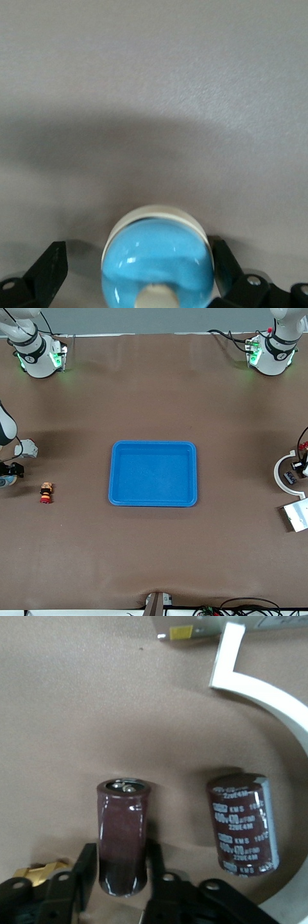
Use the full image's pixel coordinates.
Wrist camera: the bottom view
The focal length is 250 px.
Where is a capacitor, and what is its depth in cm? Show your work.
Position in the image: (120, 836)
Edges: (123, 778), (123, 895)
Apparent size = 895 − 778 = 117 px
Actual size ≈ 6.5 cm
Distance = focal length × actual size ÷ apparent size = 250 × 6.5 ÷ 117 = 13.9 cm
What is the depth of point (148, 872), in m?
0.155
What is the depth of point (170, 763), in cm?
14.4
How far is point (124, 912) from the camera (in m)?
0.176
